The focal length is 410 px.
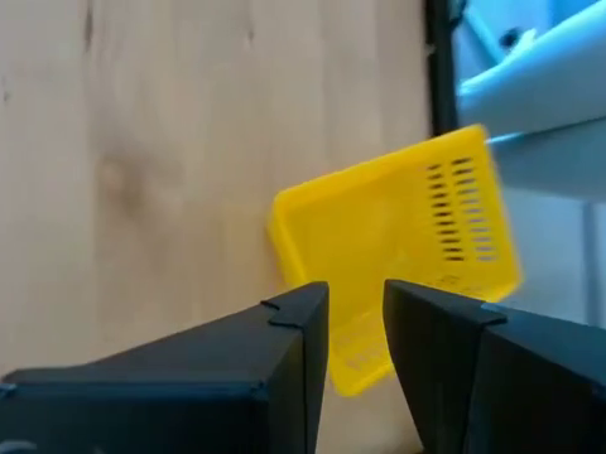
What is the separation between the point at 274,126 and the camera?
0.264 meters

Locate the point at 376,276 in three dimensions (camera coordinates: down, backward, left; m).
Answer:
(0.036, -0.295, -0.054)

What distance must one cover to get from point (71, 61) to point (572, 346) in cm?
24.2

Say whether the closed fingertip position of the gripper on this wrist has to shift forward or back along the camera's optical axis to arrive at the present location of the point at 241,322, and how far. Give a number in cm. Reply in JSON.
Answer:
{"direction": "back", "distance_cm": 3.8}

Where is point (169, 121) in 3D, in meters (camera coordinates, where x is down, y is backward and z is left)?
(-0.059, -0.233, 0.075)

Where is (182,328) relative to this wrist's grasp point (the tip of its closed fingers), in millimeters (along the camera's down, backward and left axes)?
(38, -127, 82)

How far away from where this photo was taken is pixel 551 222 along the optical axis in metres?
1.180

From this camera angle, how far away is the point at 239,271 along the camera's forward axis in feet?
0.828

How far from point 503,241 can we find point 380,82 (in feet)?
0.473

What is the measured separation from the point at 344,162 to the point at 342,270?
0.076 meters

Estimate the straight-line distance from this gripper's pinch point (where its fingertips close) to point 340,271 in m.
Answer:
0.174

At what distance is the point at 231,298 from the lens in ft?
0.820

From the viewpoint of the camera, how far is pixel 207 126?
243 mm

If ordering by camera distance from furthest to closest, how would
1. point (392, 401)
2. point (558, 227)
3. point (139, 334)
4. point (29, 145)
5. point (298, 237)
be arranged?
point (558, 227) → point (392, 401) → point (298, 237) → point (139, 334) → point (29, 145)

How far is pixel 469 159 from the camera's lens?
0.260 meters

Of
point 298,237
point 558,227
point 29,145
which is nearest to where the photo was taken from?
point 29,145

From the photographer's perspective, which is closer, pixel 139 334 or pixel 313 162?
pixel 139 334

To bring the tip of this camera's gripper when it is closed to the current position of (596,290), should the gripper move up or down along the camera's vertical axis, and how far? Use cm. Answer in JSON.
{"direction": "down", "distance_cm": 18.9}

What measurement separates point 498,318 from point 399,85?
0.924 feet

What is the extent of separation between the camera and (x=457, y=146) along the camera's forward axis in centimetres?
25.8

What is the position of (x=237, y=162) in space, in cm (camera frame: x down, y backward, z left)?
(-4.0, -25.2, 4.0)

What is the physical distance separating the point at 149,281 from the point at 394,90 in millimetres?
221

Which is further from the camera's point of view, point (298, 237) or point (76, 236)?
point (298, 237)

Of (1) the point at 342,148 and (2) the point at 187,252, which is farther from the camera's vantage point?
(1) the point at 342,148

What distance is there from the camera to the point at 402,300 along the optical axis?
0.091 metres

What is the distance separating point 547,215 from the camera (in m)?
1.169

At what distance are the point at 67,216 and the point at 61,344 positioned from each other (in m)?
0.065
